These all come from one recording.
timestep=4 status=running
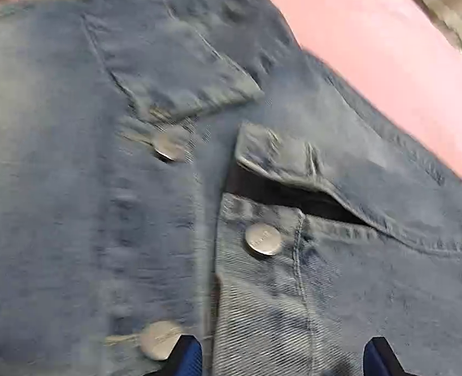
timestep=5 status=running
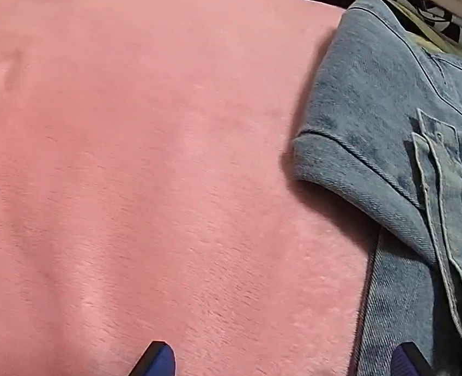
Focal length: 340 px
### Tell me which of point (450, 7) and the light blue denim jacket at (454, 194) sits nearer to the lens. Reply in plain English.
the light blue denim jacket at (454, 194)

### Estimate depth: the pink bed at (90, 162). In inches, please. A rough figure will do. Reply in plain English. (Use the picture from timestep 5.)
Looks like 7 in.

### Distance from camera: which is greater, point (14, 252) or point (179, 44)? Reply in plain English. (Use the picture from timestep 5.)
That would be point (179, 44).

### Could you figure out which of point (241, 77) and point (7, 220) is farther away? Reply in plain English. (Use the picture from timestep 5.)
I think point (241, 77).

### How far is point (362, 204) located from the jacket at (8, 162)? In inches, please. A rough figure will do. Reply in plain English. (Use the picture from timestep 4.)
roughly 7 in

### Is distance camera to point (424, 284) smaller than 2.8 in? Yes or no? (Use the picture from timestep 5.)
no

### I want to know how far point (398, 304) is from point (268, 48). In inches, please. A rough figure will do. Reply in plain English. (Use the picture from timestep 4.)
Roughly 7 in in a straight line.

